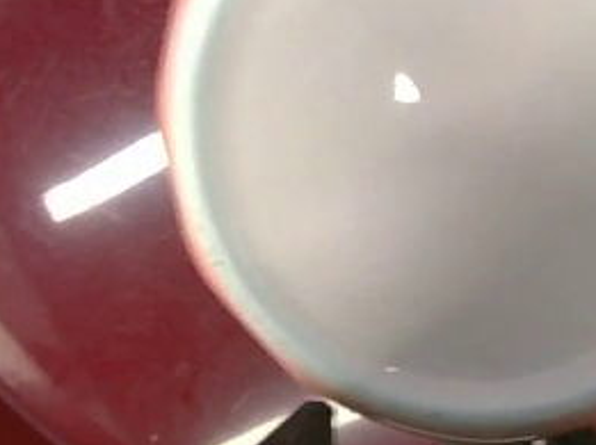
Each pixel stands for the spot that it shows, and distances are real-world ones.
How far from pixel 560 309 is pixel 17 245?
0.159 meters

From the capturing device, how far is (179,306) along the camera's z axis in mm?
225

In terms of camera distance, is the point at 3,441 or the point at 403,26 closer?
the point at 403,26

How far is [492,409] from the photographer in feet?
0.378

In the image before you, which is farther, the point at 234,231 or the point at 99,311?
the point at 99,311

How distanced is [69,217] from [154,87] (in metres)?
0.039

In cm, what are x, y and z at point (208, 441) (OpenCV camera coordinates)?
(-2.2, 5.6, 23.2)

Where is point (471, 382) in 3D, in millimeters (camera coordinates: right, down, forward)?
(23, 21, 115)

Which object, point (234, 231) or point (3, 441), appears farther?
point (3, 441)

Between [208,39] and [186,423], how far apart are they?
13.8 cm

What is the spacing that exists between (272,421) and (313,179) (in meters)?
0.121

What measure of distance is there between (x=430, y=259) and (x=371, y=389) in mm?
20

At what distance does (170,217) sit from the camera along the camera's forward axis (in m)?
0.220

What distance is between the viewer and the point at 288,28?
11.5 cm

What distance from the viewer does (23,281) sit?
23.6cm

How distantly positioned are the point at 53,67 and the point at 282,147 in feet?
0.381

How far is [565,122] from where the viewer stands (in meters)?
0.107

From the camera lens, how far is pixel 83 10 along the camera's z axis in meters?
0.214

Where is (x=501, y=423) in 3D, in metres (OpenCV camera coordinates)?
(0.027, 0.027, 0.116)

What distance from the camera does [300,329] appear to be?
122 millimetres

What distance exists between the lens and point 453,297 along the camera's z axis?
0.375ft
